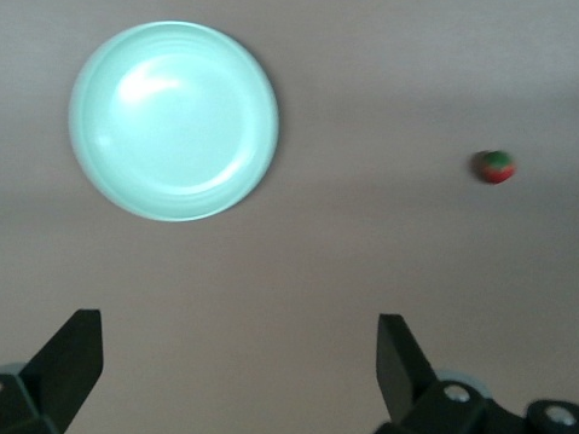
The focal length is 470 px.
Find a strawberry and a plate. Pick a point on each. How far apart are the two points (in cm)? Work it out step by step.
Strawberry: pixel (493, 167), depth: about 49.1 cm
Plate: pixel (174, 121), depth: about 48.2 cm
Gap in the image plane: about 33.7 cm
Depth gap = 49.1 - 48.2 = 0.9 cm
Distance = sqrt(gap in the image plane^2 + depth gap^2) = sqrt(33.7^2 + 0.9^2) = 33.7 cm
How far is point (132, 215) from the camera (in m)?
0.51
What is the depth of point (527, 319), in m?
0.54
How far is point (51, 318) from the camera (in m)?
0.53
